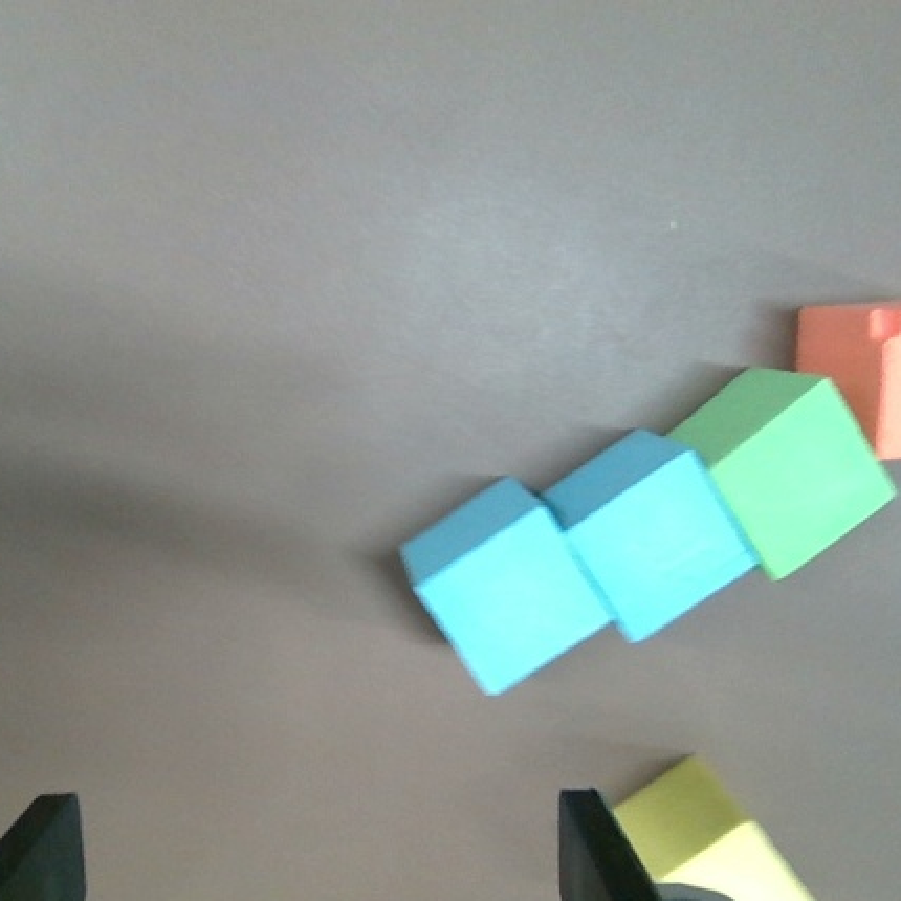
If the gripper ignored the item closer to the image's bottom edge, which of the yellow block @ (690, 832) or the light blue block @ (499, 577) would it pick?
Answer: the light blue block
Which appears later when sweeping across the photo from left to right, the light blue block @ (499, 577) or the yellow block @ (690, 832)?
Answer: the yellow block
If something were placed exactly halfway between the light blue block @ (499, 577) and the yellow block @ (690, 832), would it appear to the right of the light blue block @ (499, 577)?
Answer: yes
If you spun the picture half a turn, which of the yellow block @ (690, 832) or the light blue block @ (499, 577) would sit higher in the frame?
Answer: the yellow block
